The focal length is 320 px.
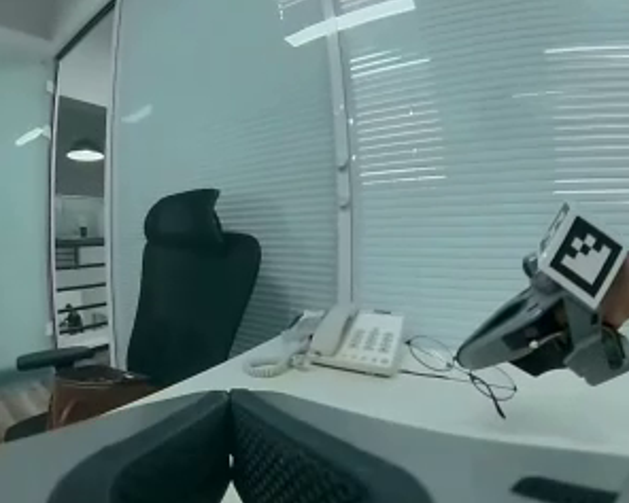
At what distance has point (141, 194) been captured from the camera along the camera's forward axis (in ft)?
3.92

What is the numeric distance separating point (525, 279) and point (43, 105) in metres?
2.79

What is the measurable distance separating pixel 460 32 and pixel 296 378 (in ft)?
2.83

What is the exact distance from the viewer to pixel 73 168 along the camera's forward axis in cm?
186.1

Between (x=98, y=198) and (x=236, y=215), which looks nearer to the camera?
(x=236, y=215)

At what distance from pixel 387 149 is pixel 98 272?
2.26 m

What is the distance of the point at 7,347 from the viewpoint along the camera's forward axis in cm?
144.6

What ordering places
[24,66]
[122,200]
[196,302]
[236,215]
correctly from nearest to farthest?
[196,302] → [236,215] → [122,200] → [24,66]

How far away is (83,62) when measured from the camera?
1.75 meters

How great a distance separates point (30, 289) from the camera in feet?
5.28

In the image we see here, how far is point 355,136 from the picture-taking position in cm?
82.1

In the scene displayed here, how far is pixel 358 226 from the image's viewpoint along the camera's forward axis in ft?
2.73

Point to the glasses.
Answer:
[487,389]

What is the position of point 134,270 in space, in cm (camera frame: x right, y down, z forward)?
(-77.0, 8.7, 123.7)

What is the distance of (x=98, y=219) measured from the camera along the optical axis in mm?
1981

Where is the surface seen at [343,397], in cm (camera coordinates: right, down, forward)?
(5.1, 22.8, 48.8)

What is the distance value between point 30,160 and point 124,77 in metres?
1.11

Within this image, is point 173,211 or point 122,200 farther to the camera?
point 122,200
